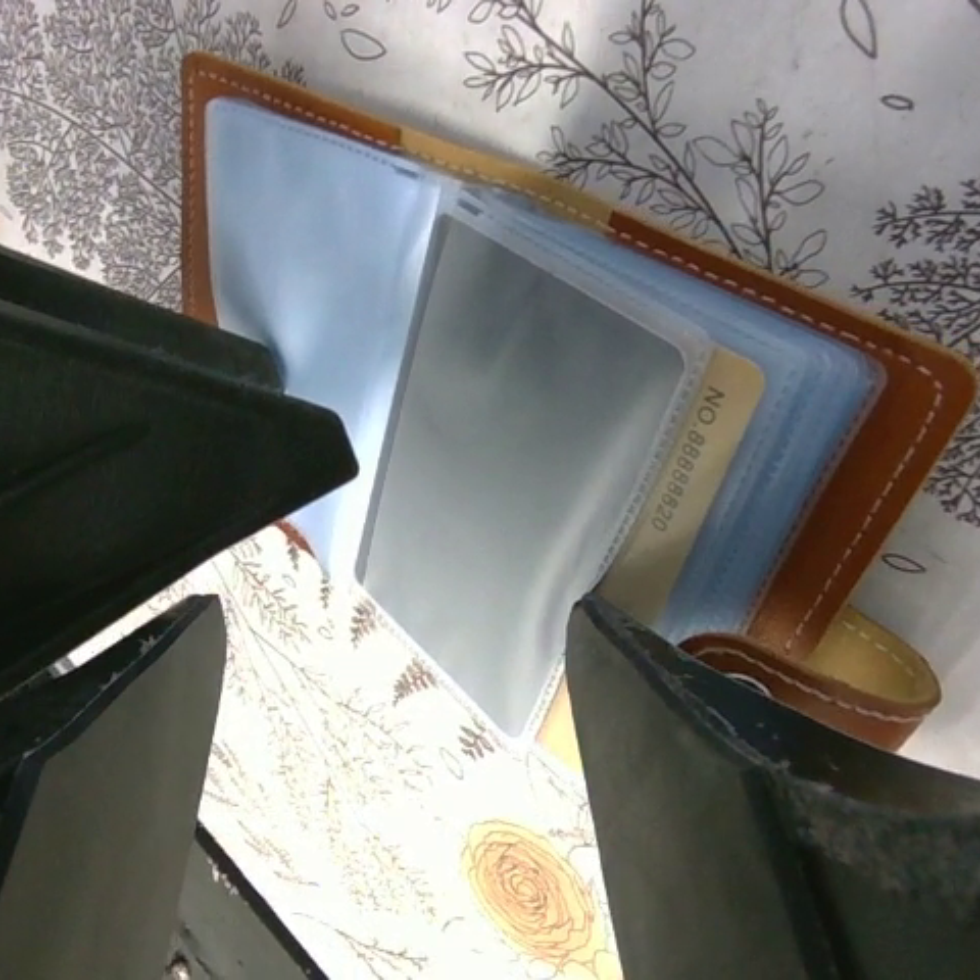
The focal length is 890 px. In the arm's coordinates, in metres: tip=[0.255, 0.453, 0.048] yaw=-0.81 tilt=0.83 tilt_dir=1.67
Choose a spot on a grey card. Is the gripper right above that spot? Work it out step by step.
Grey card: pixel (523, 470)
Spot straight below the gripper: (482, 555)
Error right in the picture ≈ 0.009 m
Error up in the picture ≈ 0.020 m
Picture right, in the arm's axes = (cos(yaw), sin(yaw)) = (cos(-0.81), sin(-0.81)) = (0.689, -0.724)
Picture up, in the arm's axes = (-sin(yaw), cos(yaw)) = (0.724, 0.689)
Move = error right × picture right + error up × picture up = 0.009 × (0.689, -0.724) + 0.020 × (0.724, 0.689) = (0.021, 0.007) m
New position = tip + move = (0.255, 0.453) + (0.021, 0.007) = (0.276, 0.460) m
Distance to move = √(0.021² + 0.007²) = 0.022 m
Lined up (within 0.02 m)? 0.022 ≥ 0.02, so no
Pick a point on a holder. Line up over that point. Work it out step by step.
Holder: pixel (911, 409)
Spot straight below the gripper: (482, 555)
Error right in the picture ≈ 0.063 m
Error up in the picture ≈ 0.039 m
Picture right, in the arm's axes = (cos(yaw), sin(yaw)) = (cos(-0.81), sin(-0.81)) = (0.689, -0.724)
Picture up, in the arm's axes = (-sin(yaw), cos(yaw)) = (0.724, 0.689)
Move = error right × picture right + error up × picture up = 0.063 × (0.689, -0.724) + 0.039 × (0.724, 0.689) = (0.072, -0.019) m
New position = tip + move = (0.255, 0.453) + (0.072, -0.019) = (0.327, 0.434) m
Distance to move = √(0.072² + (-0.019)²) = 0.074 m
Already lined up (within 0.02 m)? 0.074 ≥ 0.02, so no
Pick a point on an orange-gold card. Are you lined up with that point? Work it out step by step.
Orange-gold card: pixel (701, 478)
Spot straight below the gripper: (482, 555)
Error right in the picture ≈ 0.041 m
Error up in the picture ≈ 0.027 m
Picture right, in the arm's axes = (cos(yaw), sin(yaw)) = (cos(-0.81), sin(-0.81)) = (0.689, -0.724)
Picture up, in the arm's axes = (-sin(yaw), cos(yaw)) = (0.724, 0.689)
Move = error right × picture right + error up × picture up = 0.041 × (0.689, -0.724) + 0.027 × (0.724, 0.689) = (0.048, -0.011) m
New position = tip + move = (0.255, 0.453) + (0.048, -0.011) = (0.303, 0.442) m
Distance to move = √(0.048² + (-0.011)²) = 0.049 m
Lined up (within 0.02 m)? 0.049 ≥ 0.02, so no
